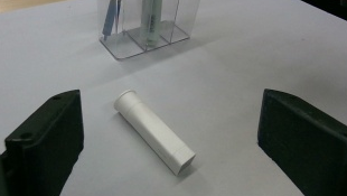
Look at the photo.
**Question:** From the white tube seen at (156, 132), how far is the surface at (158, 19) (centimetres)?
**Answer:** 15.2

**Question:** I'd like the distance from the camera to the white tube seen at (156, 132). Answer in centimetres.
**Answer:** 21.4

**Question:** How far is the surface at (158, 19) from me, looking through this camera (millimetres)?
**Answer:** 297

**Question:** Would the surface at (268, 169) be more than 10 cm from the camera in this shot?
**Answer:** Yes.

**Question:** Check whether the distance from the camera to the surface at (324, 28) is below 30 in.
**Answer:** Yes.

